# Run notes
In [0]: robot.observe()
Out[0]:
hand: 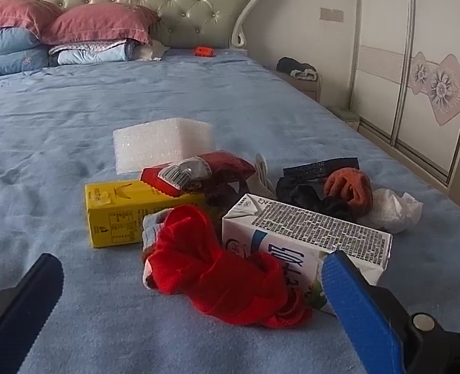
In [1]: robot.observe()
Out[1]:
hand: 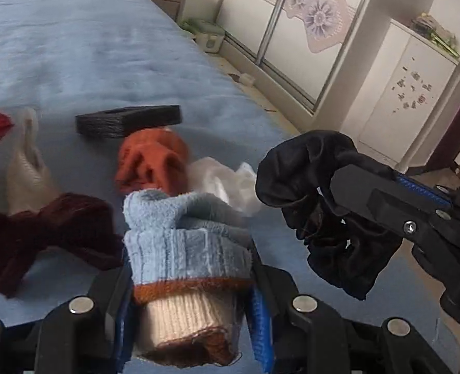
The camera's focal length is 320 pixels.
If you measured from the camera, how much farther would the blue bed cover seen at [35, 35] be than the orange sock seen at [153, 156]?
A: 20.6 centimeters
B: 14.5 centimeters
A: 20.6 centimeters
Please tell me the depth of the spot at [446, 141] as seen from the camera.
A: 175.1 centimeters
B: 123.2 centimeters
A: 175.1 centimeters
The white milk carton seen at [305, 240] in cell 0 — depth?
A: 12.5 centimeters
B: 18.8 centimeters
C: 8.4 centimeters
B: 18.8 centimeters
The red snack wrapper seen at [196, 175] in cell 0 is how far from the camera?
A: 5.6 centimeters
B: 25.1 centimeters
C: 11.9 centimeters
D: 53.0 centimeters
B: 25.1 centimeters
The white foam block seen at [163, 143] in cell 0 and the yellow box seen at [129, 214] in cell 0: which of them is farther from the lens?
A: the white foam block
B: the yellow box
A: the white foam block
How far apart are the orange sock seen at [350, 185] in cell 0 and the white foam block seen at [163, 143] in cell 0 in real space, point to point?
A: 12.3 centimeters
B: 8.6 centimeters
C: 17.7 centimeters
C: 17.7 centimeters
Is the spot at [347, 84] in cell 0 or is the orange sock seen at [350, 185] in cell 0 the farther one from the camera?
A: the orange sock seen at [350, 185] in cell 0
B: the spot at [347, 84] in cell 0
B: the spot at [347, 84] in cell 0
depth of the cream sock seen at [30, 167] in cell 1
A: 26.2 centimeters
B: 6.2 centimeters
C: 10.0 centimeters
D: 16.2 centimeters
D: 16.2 centimeters
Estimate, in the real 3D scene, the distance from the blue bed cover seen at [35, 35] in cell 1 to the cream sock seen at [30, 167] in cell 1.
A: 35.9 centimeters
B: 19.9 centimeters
A: 35.9 centimeters
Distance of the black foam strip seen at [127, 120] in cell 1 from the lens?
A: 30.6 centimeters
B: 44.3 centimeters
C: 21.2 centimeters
C: 21.2 centimeters
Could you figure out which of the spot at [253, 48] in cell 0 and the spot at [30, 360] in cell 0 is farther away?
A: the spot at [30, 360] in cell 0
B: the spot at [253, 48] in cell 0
B: the spot at [253, 48] in cell 0
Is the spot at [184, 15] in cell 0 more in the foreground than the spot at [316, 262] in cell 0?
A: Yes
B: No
B: No
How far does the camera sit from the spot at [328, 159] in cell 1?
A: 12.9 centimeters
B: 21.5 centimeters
A: 12.9 centimeters
